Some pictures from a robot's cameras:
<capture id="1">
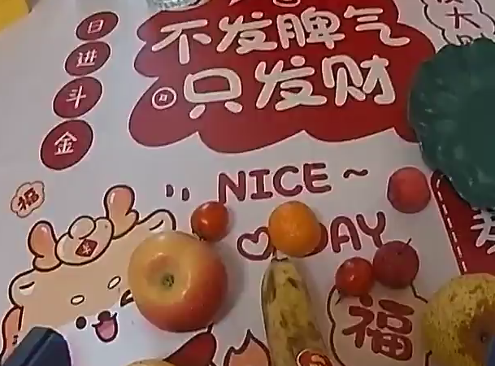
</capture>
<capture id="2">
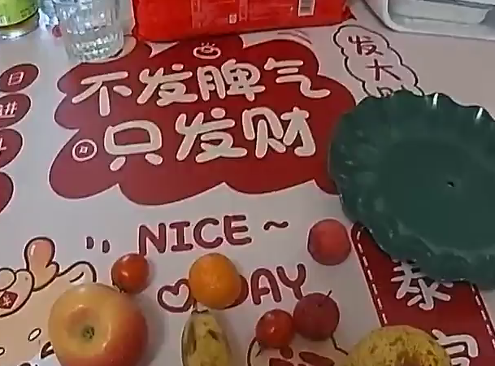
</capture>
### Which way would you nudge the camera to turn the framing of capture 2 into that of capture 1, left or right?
Left.

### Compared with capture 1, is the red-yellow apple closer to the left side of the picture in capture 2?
Yes.

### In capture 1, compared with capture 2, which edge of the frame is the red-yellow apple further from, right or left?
Left.

